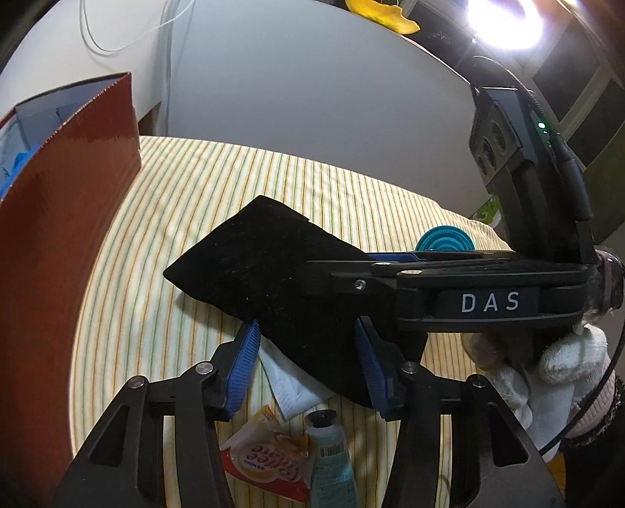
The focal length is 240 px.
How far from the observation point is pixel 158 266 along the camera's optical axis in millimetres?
146

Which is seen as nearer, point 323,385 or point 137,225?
point 323,385

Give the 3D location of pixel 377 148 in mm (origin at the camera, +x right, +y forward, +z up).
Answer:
(192, 598, 305)

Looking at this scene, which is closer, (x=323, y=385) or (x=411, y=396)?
(x=411, y=396)

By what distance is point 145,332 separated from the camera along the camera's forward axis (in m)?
0.123

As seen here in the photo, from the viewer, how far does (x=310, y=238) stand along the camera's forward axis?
162mm

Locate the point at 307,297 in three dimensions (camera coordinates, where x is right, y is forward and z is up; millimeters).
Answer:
(0, 132, -22)

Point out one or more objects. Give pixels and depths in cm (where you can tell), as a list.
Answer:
- blue cloth [16, 172]
- white packet [289, 391]: 12.1 cm
- coffee sachet [266, 457]: 10.3 cm
- dark red box [59, 235]
- black velvet drawstring pouch [274, 281]: 13.4 cm
- light blue tube [332, 465]: 10.1 cm

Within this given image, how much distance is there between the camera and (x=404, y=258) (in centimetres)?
15.5

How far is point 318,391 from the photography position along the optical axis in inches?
4.97

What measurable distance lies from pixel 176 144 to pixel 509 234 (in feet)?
0.962

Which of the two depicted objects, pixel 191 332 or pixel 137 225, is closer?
pixel 191 332

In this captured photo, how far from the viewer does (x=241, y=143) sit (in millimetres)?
583

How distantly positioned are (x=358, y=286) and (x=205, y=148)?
213 millimetres

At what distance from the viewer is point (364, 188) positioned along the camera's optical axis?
258 millimetres

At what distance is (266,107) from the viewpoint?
497mm

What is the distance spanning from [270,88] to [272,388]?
0.579 m

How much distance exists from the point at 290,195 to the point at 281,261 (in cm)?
9.5
